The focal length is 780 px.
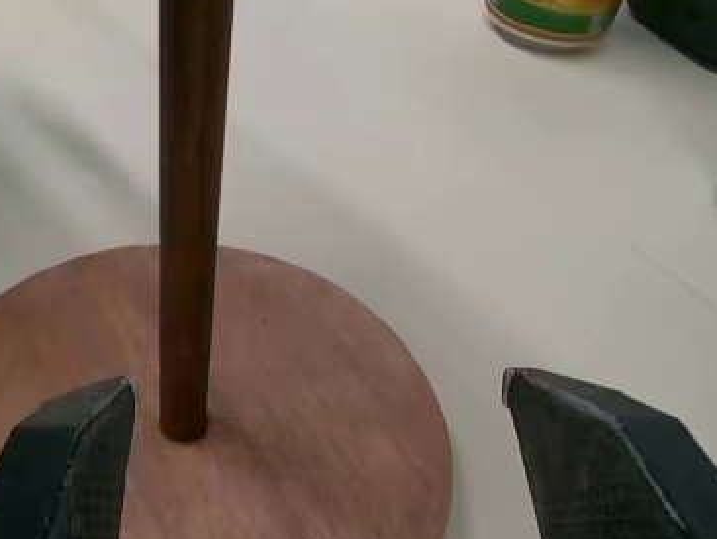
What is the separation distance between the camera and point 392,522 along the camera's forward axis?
185mm

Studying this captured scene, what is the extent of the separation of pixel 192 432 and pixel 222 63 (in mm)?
97

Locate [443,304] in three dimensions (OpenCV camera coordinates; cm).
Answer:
(2.7, 1.2, 26.1)

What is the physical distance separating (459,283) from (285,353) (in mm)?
78

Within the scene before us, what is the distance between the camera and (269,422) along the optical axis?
0.654 ft

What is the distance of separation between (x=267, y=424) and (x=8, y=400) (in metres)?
0.068

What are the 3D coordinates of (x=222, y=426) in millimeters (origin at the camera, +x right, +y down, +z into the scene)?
(-35, 40, 195)

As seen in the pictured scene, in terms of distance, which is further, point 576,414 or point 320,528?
point 320,528

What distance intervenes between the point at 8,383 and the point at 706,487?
0.172 m

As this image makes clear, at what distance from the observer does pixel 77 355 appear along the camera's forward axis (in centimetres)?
20.3

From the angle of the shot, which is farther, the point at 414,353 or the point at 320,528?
the point at 414,353

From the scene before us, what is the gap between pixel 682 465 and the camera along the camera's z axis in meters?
0.074

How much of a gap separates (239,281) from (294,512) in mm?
81

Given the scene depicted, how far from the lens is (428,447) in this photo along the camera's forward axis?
0.671ft

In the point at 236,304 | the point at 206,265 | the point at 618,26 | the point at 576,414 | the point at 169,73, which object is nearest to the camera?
the point at 576,414

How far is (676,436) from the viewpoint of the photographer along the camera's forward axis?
0.257 feet

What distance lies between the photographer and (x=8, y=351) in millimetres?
200

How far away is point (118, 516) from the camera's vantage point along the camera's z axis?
0.088 meters

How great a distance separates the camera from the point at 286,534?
6.96 inches

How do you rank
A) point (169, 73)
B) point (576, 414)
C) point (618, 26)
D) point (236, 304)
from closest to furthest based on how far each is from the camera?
point (576, 414) < point (169, 73) < point (236, 304) < point (618, 26)

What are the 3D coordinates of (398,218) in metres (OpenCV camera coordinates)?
(0.014, -0.018, 0.291)

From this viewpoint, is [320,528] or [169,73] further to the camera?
[320,528]

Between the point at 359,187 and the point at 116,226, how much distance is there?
0.095m
